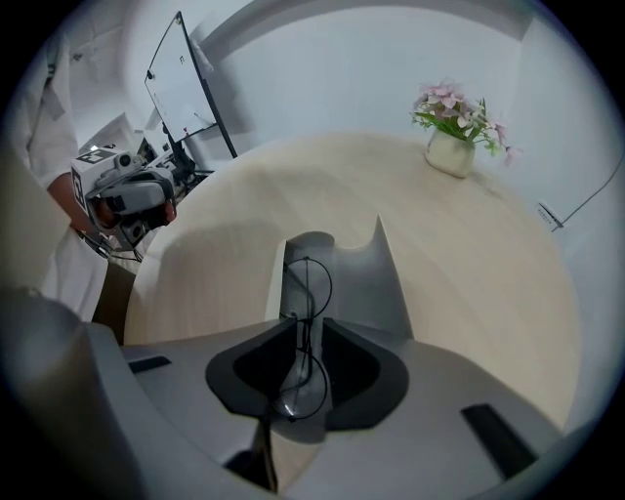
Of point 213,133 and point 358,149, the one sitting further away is point 213,133.
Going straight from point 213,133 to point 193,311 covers 1794 mm.
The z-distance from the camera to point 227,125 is 1006 mm.
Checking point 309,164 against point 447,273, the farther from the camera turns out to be point 309,164.
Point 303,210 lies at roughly 223 mm from the camera.
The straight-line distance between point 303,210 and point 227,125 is 1535 mm.
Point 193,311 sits 149 mm from the camera.
